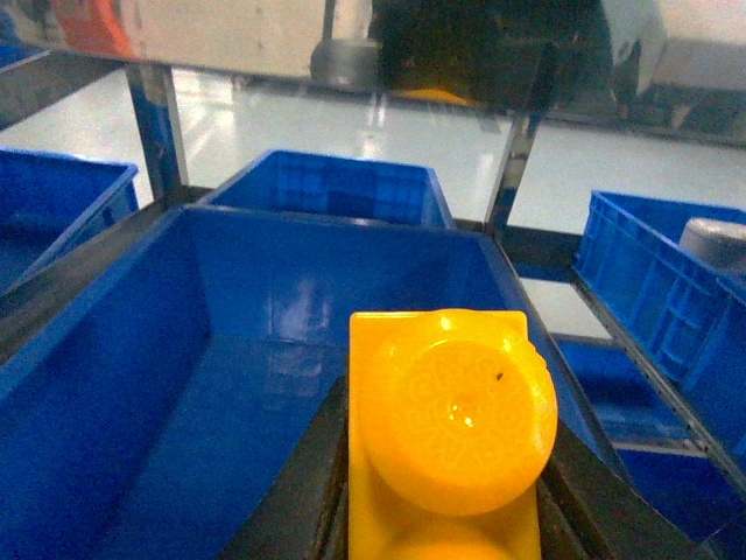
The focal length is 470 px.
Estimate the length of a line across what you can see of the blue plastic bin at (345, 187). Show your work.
True span ~ 33.6 cm
Edges: (233, 177), (443, 197)
Span in pixels = sqrt((443 - 233)**2 + (197 - 177)**2) = 211 px
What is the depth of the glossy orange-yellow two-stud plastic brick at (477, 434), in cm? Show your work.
True span ~ 3.0 cm
Edges: (349, 434), (553, 435)
Span in pixels = sqrt((553 - 349)**2 + (435 - 434)**2) = 204 px
Distance = focal length * true span / span in pixels = 470 * 3.0 / 204 = 6.9 cm
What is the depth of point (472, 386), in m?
0.067
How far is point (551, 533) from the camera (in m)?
0.068
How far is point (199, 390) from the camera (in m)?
0.519
